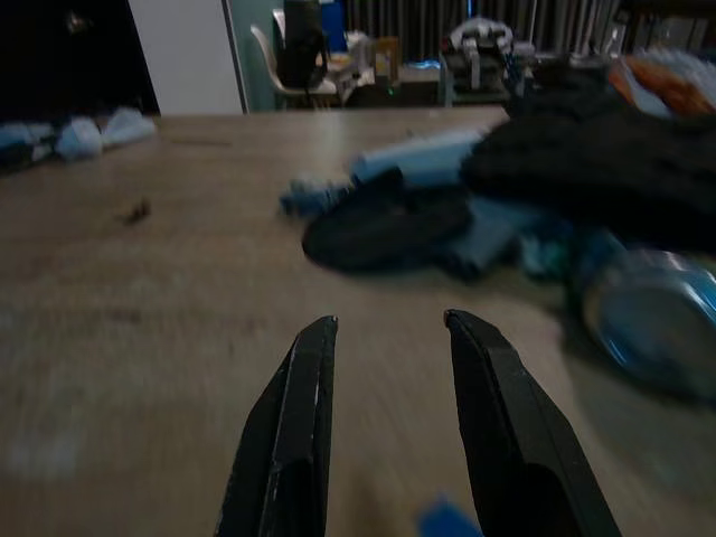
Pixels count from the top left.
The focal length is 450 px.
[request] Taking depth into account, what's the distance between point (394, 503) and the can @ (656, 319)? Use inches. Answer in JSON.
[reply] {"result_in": 5.1}
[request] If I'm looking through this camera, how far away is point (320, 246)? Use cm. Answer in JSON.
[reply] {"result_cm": 32.2}
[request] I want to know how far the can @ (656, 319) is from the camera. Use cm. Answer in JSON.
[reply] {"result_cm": 18.8}
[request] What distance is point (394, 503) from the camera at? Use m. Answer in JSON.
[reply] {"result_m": 0.156}
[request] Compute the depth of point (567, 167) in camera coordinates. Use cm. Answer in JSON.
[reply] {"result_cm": 27.1}
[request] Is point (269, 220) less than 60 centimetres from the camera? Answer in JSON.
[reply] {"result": true}
